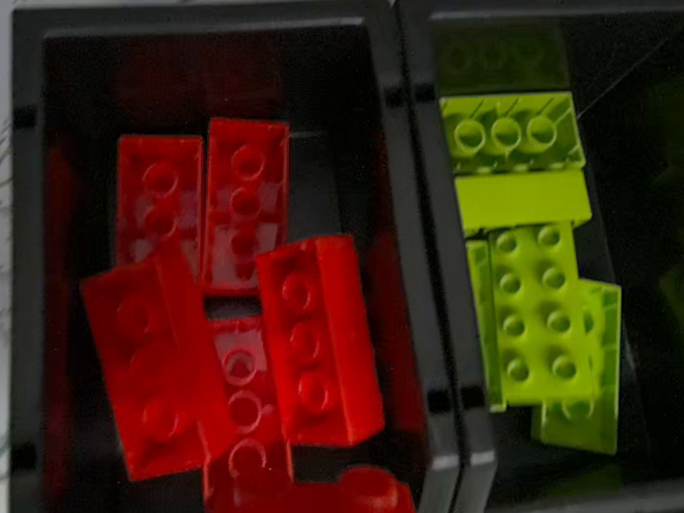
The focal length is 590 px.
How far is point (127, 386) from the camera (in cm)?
19.0
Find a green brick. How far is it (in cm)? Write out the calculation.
Position in the image: (506, 132)
Edge pixels: (510, 95), (515, 171)
Size in pixels = √((515 - 510)² + (171 - 95)²) = 76 px
Actual size ≈ 3.0 cm
Depth = focal length · actual size / size in pixels = 590 · 3.0 / 76 = 23.3 cm
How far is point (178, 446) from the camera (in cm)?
19.1
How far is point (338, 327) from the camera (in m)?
0.190
